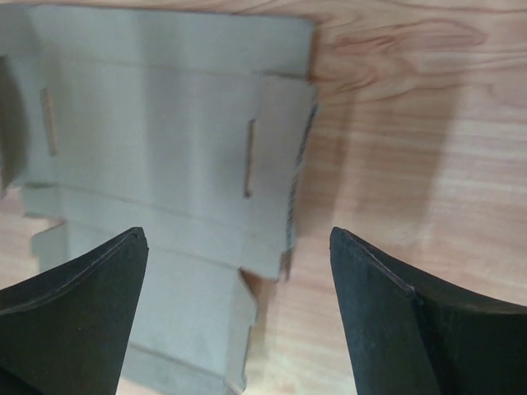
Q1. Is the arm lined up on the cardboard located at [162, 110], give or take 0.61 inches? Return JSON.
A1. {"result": false}

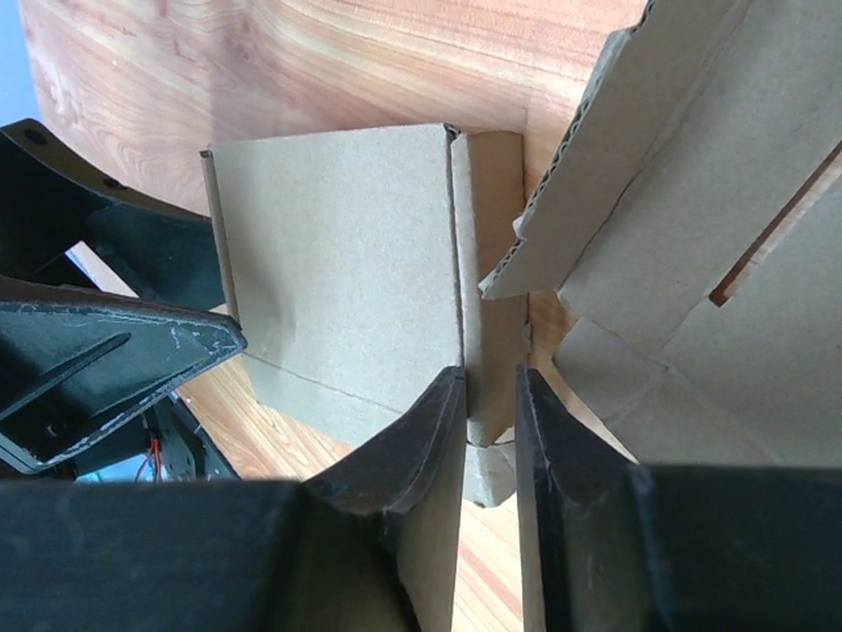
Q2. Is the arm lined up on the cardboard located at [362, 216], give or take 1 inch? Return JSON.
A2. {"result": false}

